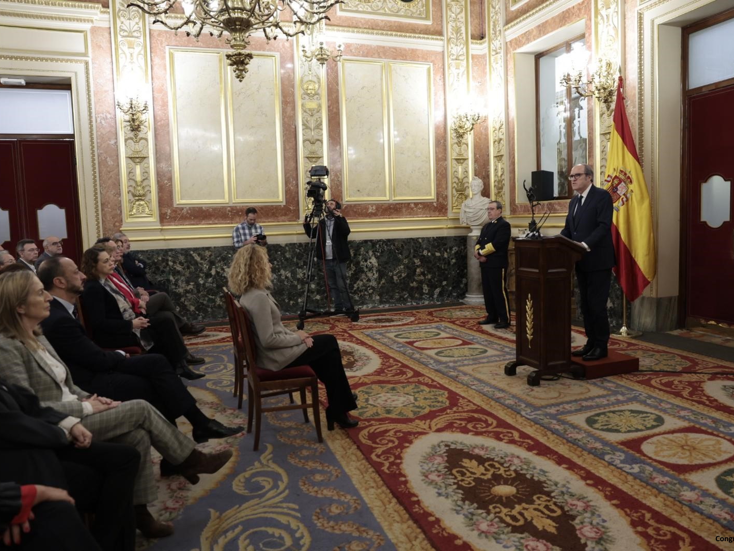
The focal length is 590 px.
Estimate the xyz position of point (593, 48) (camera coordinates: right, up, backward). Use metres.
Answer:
(2.64, 2.64, -6.82)

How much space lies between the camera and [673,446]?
316cm

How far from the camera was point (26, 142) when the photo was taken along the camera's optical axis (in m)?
7.57

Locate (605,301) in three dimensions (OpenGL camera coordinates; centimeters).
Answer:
(194, -21, -476)

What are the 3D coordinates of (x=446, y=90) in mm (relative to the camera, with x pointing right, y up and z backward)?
(1196, 2781, -8841)

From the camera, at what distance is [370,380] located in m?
4.74

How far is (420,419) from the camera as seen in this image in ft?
12.4

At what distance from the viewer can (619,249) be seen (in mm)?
6129

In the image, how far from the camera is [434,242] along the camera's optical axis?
8923 mm

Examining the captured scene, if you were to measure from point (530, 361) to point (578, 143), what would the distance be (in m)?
4.07

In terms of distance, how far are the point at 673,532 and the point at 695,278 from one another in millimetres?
4670

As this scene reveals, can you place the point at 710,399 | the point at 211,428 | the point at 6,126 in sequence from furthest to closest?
the point at 6,126 → the point at 710,399 → the point at 211,428

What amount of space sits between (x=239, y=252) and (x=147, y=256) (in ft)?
15.3

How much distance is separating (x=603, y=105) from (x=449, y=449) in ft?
16.2

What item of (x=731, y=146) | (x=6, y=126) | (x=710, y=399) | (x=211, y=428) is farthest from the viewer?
(x=6, y=126)

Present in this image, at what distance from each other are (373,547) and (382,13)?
7.91 metres

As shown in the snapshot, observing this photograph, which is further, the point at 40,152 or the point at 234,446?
the point at 40,152

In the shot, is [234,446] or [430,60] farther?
[430,60]

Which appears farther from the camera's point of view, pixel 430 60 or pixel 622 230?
pixel 430 60

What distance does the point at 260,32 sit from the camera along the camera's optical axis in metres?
7.96

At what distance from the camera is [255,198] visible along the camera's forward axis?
26.7ft

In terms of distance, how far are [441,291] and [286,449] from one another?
5921 millimetres

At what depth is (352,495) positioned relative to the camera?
2.76 metres
